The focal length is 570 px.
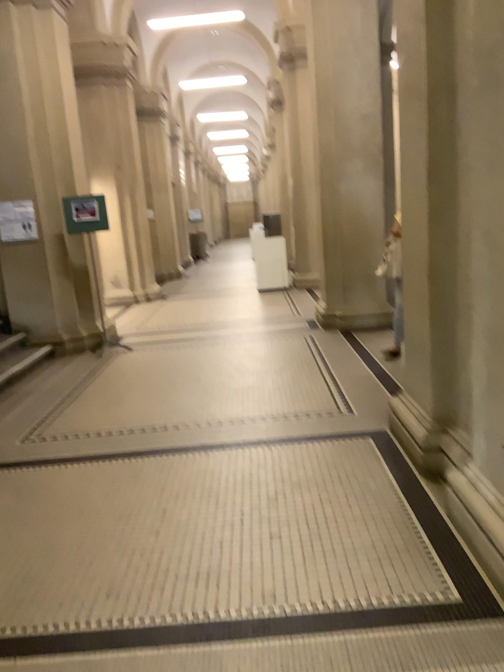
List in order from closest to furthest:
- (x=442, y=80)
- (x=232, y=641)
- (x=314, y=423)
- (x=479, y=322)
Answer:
(x=232, y=641) → (x=479, y=322) → (x=442, y=80) → (x=314, y=423)

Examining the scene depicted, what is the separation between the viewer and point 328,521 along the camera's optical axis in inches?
106

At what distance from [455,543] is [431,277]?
1305 millimetres

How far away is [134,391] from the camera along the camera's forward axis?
4986 millimetres

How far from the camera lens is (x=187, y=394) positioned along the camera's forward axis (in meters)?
4.82

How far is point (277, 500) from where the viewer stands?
2933mm

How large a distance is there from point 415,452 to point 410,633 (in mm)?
1395

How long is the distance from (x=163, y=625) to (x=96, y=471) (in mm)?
1545

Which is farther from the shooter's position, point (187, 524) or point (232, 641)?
point (187, 524)

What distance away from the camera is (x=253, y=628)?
203cm

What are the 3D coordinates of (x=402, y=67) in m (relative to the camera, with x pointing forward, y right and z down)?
(3.01, 0.80, -1.42)

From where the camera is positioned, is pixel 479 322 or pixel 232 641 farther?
pixel 479 322

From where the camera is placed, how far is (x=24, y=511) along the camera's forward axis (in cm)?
305

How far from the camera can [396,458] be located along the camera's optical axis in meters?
3.33

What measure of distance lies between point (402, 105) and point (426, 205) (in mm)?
627

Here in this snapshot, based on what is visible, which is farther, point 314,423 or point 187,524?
point 314,423

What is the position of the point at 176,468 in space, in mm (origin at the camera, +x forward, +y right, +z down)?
(3421, -454, 799)

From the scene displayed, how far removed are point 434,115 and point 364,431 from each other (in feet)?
6.45

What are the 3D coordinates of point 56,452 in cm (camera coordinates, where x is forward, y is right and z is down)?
(381, -131, 78)

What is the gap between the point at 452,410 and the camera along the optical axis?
2810mm

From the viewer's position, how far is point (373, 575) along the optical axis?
226 centimetres

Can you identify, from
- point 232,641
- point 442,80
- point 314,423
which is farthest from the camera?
point 314,423

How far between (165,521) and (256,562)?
593 millimetres
